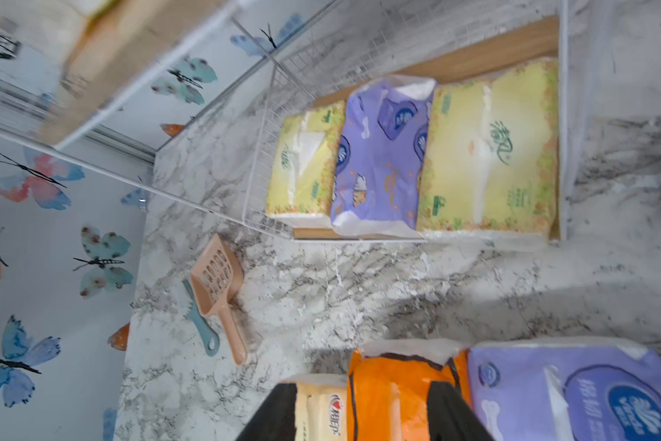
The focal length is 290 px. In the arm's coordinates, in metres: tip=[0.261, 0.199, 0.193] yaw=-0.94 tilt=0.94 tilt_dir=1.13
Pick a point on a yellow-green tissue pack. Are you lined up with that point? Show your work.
Yellow-green tissue pack: pixel (490, 168)
Where the gripper would land if lowered straight down: (458, 372)
Gap right in the picture: about 0.036 m
Gap up in the picture: about 0.130 m
Picture right, in the arm's axes = (cos(yaw), sin(yaw)) = (cos(-0.94), sin(-0.94)) = (0.590, -0.808)
Picture up, in the arm's axes = (-sin(yaw), cos(yaw)) = (0.808, 0.590)
Move = gap right * picture right + gap up * picture up = 0.036 * (0.590, -0.808) + 0.130 * (0.808, 0.590) = (0.126, 0.048) m
Target = tip + move = (0.261, 0.199) + (0.126, 0.048) = (0.387, 0.247) m
Distance to move = sqrt(0.126^2 + 0.048^2) = 0.135 m
Lined up (within 0.02 m)? 0.135 >= 0.02, so no
